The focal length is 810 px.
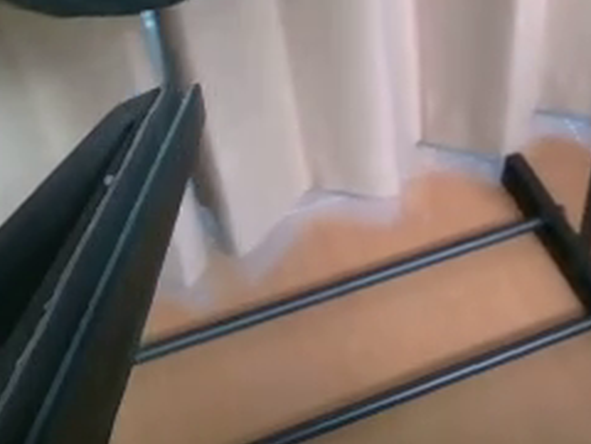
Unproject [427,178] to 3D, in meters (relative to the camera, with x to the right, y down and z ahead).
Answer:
(0.199, -0.065, 1.189)

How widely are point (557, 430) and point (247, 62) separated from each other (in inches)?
21.53

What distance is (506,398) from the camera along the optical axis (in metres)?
0.933

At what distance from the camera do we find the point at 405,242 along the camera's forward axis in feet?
3.655

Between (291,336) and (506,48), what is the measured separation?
456 mm

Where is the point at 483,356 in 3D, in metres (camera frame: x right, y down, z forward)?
(0.228, 0.161, 0.960)

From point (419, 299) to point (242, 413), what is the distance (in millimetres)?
259

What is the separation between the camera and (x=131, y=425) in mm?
982

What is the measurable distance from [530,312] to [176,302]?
459mm

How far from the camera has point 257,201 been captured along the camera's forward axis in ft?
3.479

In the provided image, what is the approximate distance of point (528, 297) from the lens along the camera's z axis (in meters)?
1.020

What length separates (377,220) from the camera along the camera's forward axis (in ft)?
3.769

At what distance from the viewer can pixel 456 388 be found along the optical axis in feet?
3.127

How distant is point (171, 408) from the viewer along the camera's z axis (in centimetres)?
99.6

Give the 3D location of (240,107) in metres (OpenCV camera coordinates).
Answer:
(-0.061, -0.135, 0.948)

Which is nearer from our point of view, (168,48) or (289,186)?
(168,48)

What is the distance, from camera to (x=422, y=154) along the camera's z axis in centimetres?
118.2

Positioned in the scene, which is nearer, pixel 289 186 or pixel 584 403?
pixel 584 403

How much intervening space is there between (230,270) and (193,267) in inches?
2.25

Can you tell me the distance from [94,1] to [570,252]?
2.522 feet
